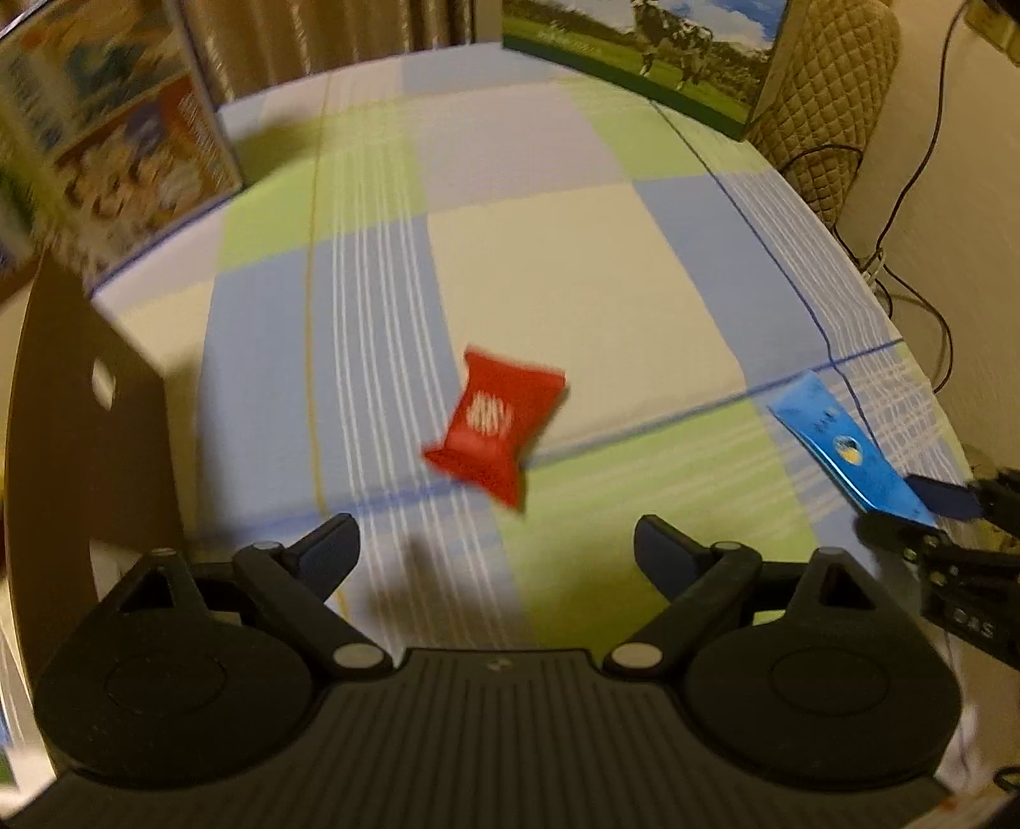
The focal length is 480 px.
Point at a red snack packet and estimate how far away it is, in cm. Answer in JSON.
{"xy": [496, 424], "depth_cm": 19.6}
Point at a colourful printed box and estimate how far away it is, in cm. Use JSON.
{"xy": [127, 147], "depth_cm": 20.7}
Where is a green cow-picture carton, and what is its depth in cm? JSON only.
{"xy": [642, 65], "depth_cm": 33.6}
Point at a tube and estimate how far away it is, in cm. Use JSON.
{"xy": [841, 447], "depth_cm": 20.7}
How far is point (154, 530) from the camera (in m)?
0.165
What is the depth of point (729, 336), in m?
0.246
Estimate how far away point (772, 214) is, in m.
0.296
